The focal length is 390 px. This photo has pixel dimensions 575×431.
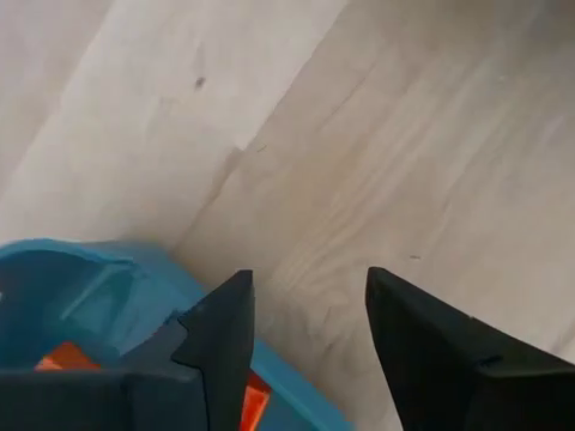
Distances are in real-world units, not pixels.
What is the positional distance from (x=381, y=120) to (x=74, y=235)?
0.167 meters

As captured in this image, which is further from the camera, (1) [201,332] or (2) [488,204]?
(2) [488,204]

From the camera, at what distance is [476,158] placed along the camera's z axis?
0.630 ft

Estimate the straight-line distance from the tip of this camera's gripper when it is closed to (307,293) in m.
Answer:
0.094

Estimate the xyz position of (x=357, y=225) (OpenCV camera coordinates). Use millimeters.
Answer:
(35, 5, 197)

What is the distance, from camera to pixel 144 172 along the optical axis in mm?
194

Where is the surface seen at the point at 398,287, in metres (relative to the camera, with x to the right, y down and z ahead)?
(0.025, 0.016, 0.088)

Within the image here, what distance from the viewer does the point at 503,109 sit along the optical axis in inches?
7.45

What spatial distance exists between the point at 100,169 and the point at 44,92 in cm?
4.6

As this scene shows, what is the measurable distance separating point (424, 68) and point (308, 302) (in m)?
0.128

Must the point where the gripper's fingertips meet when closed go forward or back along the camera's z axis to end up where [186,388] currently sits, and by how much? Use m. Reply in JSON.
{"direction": "back", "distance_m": 0.060}

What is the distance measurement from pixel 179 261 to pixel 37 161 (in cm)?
8.8

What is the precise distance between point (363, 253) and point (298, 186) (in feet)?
0.156

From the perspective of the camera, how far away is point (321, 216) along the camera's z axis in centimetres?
19.6

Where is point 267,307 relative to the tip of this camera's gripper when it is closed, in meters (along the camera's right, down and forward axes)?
(-0.017, 0.028, 0.093)

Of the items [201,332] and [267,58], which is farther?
[267,58]

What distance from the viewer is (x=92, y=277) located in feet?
0.624

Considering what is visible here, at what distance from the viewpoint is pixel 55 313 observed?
19.3 cm

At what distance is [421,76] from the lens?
0.615ft

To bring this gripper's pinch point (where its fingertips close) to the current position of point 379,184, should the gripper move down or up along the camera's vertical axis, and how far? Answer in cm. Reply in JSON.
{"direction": "up", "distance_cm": 3.5}

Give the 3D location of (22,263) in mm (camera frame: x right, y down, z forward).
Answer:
(-94, 17, 134)

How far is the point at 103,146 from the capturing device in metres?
0.192

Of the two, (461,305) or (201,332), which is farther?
(461,305)

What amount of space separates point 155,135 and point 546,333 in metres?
0.226

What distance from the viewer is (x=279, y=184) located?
194 millimetres
